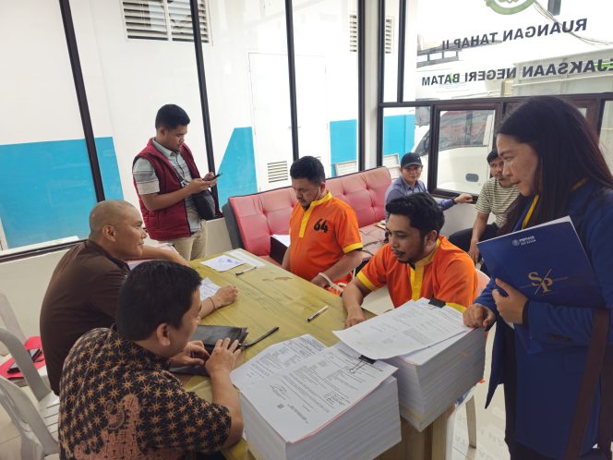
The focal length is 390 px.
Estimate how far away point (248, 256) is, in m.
2.143
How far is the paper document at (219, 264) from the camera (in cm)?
208.2
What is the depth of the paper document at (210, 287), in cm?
174.6
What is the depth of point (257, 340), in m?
1.303
